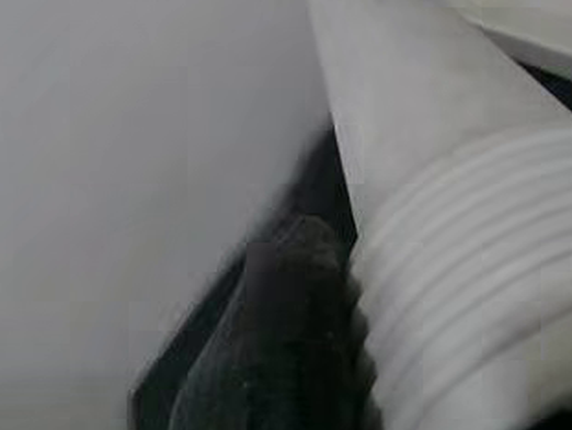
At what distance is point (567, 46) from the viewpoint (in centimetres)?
32.9

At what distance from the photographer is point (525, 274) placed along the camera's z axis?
0.202 ft

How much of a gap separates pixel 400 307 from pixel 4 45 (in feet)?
1.514

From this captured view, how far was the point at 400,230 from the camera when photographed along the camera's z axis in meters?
0.072

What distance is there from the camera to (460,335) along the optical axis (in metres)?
0.061

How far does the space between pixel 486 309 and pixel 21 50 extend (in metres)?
0.467

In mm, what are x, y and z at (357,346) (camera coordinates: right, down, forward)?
(6, 12, 68)

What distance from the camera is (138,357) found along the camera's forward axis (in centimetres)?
57.2

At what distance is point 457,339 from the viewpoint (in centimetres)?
6.2

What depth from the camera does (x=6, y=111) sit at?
0.487 m

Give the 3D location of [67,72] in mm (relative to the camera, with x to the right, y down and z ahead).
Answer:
(-142, -93, 486)

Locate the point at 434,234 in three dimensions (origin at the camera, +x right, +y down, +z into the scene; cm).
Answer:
(1.4, 0.2, 6.8)

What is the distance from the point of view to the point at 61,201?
0.517 metres

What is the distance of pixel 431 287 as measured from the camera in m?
0.065

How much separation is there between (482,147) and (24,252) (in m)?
0.496
